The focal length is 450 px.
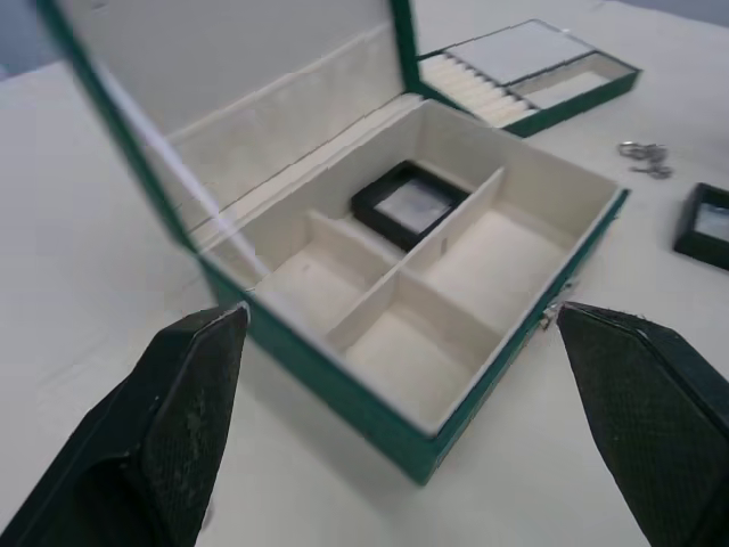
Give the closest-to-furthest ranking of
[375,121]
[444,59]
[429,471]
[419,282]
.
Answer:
[429,471]
[419,282]
[375,121]
[444,59]

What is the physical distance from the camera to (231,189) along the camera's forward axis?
0.898 ft

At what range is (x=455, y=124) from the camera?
1.127 ft

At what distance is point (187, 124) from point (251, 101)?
4.4cm

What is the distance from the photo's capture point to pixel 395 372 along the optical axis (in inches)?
10.38

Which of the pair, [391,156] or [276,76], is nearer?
[276,76]

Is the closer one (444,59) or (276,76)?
(276,76)

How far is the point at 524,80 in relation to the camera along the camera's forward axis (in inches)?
19.11

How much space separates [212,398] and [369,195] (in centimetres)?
27.7

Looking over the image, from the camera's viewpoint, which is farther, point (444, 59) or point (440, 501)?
point (444, 59)

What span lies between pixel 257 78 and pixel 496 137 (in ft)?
0.567

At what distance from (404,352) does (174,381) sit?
0.718ft

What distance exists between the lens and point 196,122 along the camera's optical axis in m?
0.242

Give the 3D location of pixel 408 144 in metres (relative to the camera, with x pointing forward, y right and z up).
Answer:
(0.362, 0.035, 0.103)

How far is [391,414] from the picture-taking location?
19.6cm

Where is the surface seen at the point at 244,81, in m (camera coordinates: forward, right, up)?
(0.259, -0.070, 0.110)

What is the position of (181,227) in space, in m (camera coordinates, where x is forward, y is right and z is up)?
(0.242, -0.099, 0.024)

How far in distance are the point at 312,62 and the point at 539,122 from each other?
0.258 m

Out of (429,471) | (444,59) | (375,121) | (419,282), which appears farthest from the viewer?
(444,59)

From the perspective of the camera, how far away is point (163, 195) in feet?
0.735

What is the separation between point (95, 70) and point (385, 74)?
0.224m

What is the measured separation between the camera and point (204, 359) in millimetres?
74

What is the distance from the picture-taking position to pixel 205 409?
0.242ft
